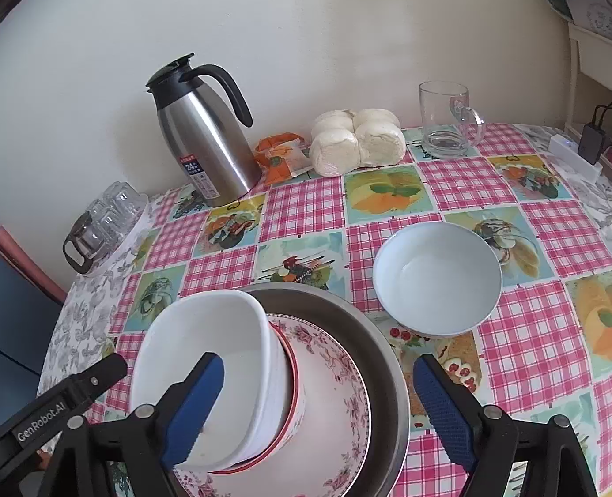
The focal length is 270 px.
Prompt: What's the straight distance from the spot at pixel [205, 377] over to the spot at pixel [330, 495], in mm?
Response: 127 millimetres.

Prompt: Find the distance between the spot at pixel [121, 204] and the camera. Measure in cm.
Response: 53.9 centimetres.

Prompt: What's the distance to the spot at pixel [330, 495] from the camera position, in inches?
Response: 4.8 inches.

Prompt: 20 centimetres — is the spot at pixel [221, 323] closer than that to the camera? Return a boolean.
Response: True

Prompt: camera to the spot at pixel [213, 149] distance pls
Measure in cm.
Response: 40.8 centimetres.

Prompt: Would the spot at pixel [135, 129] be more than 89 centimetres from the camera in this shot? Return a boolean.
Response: False

